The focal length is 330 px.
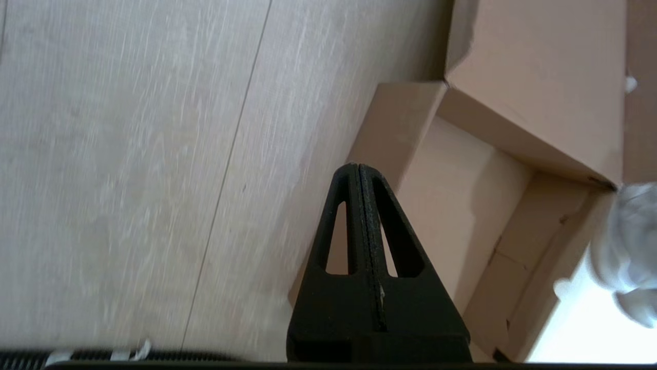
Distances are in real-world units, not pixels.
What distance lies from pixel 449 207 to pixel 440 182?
0.047m

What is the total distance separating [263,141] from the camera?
388mm

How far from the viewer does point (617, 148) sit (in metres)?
0.429

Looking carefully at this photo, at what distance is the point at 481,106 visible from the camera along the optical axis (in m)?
0.338

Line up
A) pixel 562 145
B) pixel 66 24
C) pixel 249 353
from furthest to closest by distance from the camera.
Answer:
pixel 249 353
pixel 562 145
pixel 66 24

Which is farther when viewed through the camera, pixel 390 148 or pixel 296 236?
pixel 296 236

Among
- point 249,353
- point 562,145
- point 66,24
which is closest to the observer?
point 66,24

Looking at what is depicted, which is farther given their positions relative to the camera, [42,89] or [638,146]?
[638,146]

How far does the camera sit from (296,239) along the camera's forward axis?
43.7 cm

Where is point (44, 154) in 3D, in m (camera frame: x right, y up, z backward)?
(-0.274, 0.033, -0.328)

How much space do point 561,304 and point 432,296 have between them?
489mm

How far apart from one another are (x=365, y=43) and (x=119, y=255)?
0.371 metres

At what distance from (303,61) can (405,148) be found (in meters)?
0.156

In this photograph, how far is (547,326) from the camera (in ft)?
1.480

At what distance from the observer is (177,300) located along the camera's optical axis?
413 millimetres

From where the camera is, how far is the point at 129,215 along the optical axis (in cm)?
36.7

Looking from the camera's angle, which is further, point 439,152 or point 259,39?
point 439,152

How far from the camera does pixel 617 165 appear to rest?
0.424 meters

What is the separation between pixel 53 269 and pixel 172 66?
0.826ft

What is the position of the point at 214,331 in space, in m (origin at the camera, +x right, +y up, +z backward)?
(-0.144, -0.189, -0.439)

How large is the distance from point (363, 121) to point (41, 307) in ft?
1.367

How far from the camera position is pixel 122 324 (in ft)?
1.305

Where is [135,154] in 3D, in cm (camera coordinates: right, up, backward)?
(-19.9, 3.6, -35.3)
